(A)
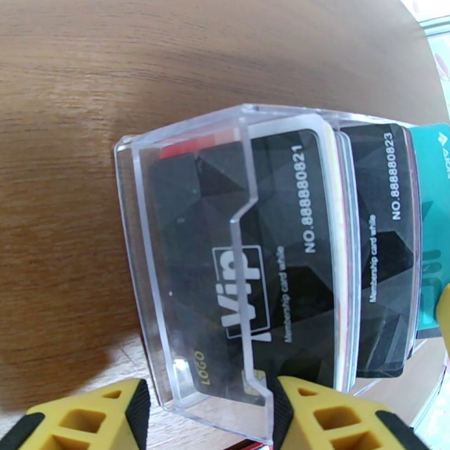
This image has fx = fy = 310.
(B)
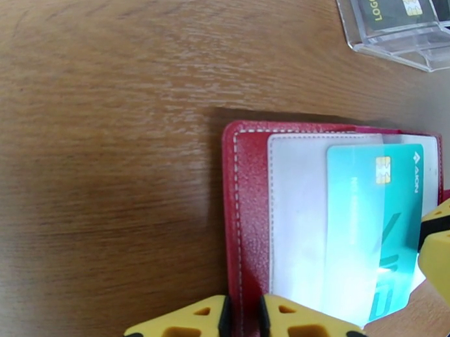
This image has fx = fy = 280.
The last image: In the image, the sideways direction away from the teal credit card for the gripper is left.
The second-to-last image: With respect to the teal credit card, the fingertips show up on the left side of the frame.
